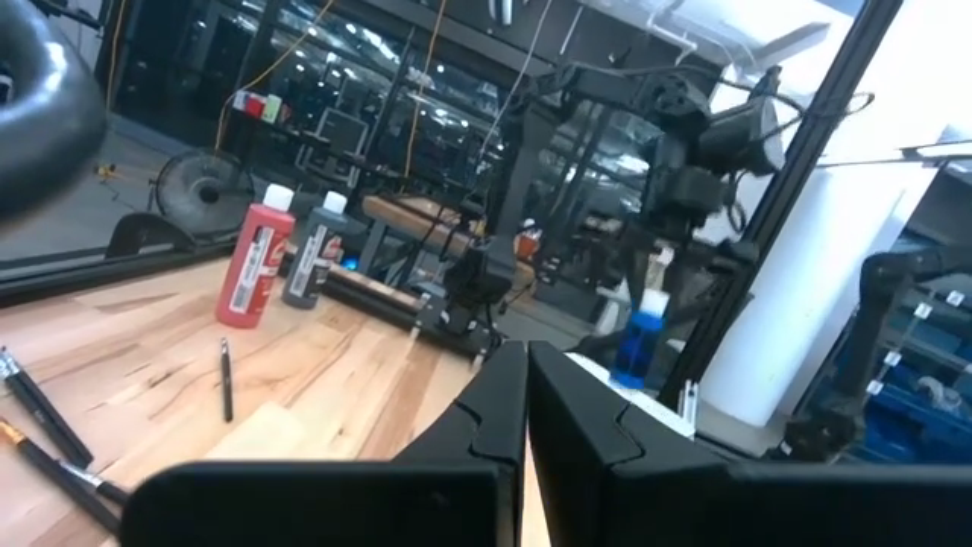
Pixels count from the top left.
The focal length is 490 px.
Operator: From the camera's view, the small teal bottle seen at (643, 331) is not on which side of the red bottle seen at (268, 225): left or right?
1. right
2. left
Robot: 2
Operator: Which direction, left or right, would the small teal bottle seen at (643, 331) need to go to end up on the other side of the red bottle seen at (268, 225) as seen by the camera?
1. left
2. right
Robot: 1
